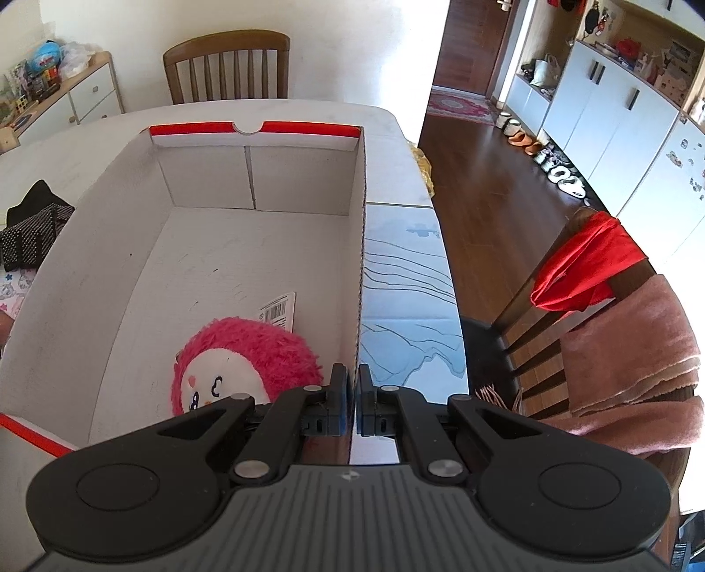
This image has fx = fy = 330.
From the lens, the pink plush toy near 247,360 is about 0.16 m away.
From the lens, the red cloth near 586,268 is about 0.40 m away.
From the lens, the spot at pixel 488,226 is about 1.48 m away.
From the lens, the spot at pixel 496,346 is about 0.64 m away.
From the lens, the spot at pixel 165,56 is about 0.77 m away.
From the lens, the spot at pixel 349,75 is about 1.06 m away.
